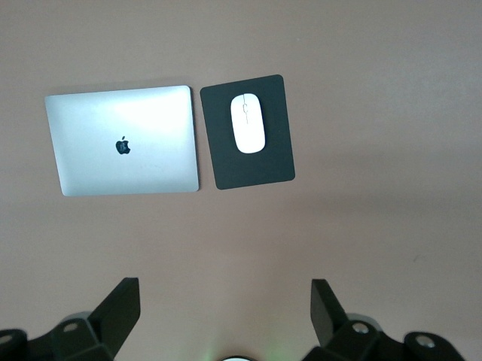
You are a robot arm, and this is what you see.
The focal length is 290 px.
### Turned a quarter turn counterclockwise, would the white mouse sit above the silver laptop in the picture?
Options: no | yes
yes

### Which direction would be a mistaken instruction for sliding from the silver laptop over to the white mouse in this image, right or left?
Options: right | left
left

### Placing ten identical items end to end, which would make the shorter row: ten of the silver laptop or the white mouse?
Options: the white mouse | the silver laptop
the white mouse

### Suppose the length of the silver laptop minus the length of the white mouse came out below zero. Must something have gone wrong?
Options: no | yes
yes

